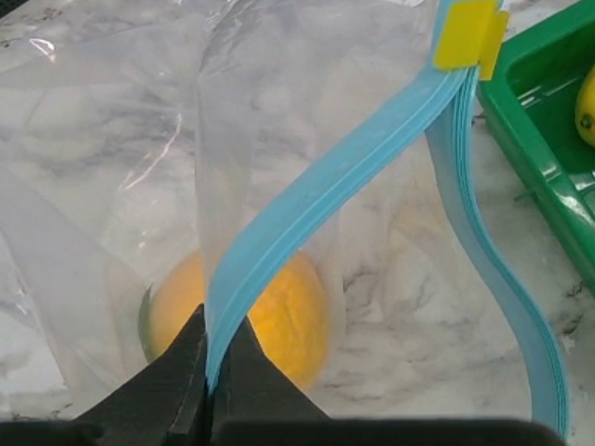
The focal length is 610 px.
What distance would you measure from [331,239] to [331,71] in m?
0.095

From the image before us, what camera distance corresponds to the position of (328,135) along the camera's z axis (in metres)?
0.340

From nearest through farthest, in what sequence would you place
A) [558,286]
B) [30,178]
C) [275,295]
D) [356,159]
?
[356,159] < [275,295] < [558,286] < [30,178]

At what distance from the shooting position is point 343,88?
13.51 inches

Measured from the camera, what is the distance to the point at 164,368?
0.098 m

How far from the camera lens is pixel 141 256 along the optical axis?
1.102ft

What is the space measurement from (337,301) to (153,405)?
0.247m

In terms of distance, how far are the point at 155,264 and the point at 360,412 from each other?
13.8 cm

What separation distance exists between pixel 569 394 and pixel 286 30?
24.6cm

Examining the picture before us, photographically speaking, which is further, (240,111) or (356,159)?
(240,111)

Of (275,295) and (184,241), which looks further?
(184,241)

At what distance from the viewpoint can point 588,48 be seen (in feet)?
1.009

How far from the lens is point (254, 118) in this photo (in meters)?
0.341

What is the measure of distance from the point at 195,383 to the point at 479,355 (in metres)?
0.258

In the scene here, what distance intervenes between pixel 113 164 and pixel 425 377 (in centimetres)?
20.9

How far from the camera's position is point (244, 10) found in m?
0.352

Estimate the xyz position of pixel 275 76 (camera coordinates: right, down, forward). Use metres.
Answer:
(-0.013, -0.083, 0.344)

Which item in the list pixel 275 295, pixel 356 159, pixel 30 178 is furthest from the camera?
pixel 30 178

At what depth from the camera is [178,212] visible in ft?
1.110

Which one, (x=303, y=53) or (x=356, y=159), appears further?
(x=303, y=53)

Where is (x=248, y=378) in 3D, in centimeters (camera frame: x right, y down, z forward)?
(-0.8, 2.4, 9.4)

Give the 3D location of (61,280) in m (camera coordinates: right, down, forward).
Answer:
(-0.136, 0.033, 0.337)

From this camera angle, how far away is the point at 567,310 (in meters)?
0.321
